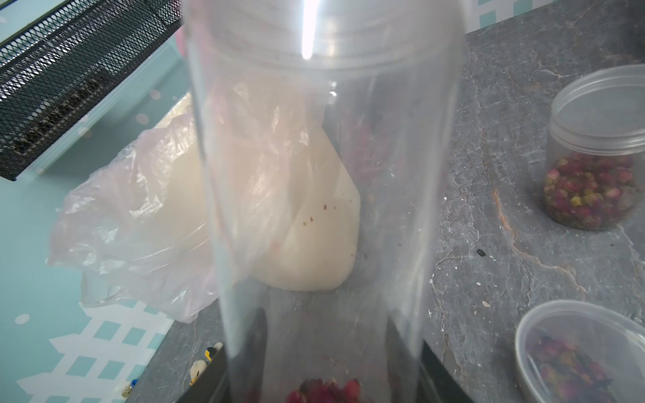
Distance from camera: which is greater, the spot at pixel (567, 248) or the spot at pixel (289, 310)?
spot at pixel (567, 248)

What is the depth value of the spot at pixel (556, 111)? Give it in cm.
17.5

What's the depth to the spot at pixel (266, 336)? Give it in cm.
11.3

